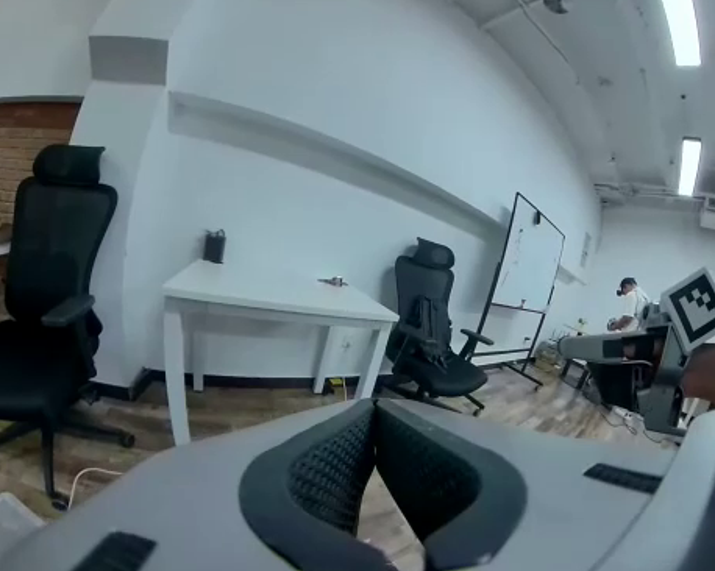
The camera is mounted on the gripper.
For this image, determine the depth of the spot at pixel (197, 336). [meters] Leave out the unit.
1.24
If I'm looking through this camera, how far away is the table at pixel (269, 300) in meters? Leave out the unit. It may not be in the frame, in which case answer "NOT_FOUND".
0.76
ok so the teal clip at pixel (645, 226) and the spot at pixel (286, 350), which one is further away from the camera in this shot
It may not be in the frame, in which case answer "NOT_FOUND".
NOT_FOUND
